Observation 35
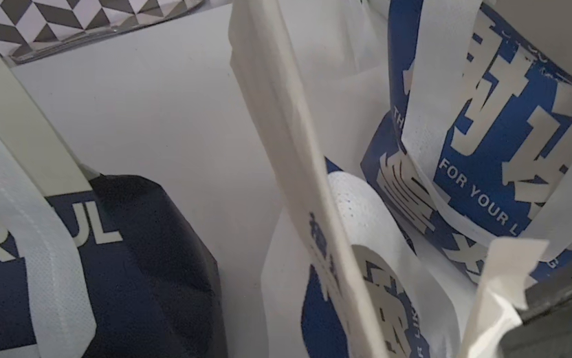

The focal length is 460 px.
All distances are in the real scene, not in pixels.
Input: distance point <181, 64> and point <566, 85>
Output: 397 millimetres
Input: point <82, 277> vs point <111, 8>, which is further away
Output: point <111, 8>
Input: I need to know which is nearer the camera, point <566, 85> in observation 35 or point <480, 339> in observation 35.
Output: point <480, 339> in observation 35
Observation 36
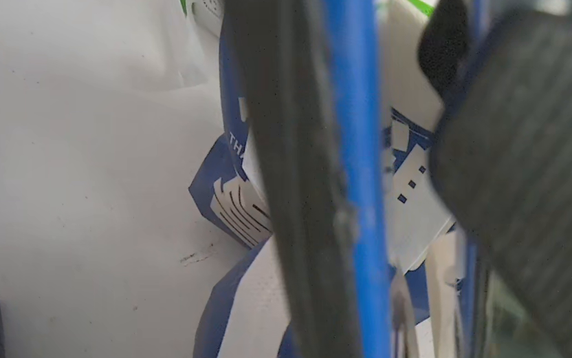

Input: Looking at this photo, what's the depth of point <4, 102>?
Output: 456 millimetres
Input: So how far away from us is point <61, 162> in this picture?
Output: 431 millimetres
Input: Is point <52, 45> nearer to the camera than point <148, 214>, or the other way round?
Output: point <148, 214>
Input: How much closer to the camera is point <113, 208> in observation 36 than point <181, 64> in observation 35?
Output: 112 millimetres
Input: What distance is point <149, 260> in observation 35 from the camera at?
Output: 254 millimetres
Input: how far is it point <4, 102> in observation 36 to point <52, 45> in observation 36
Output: 72 millimetres
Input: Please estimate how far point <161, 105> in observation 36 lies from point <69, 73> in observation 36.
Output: 76 millimetres
